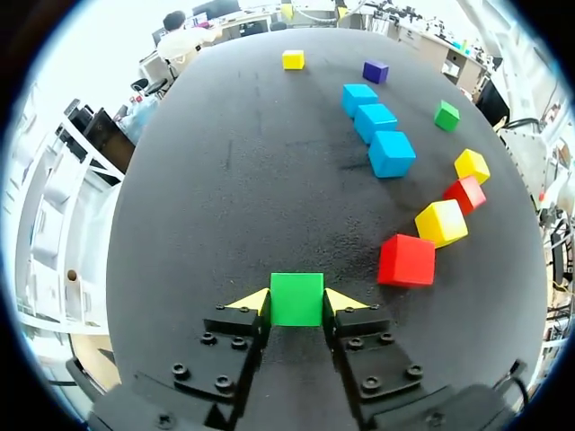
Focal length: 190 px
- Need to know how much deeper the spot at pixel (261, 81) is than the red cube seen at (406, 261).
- 135 millimetres.
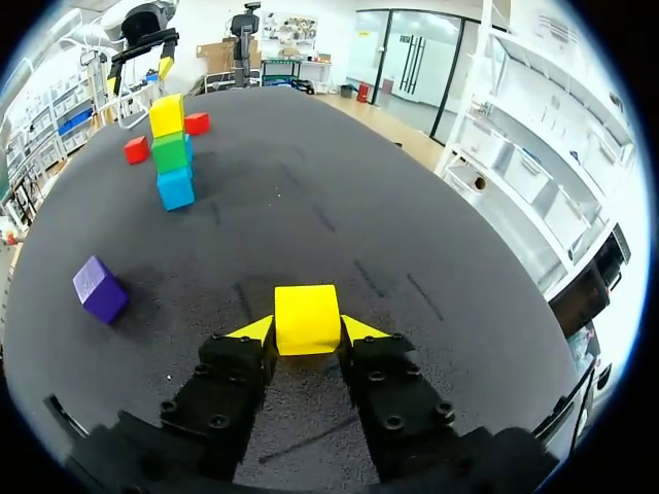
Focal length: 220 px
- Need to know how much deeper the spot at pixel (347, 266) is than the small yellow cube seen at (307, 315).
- 56 millimetres.
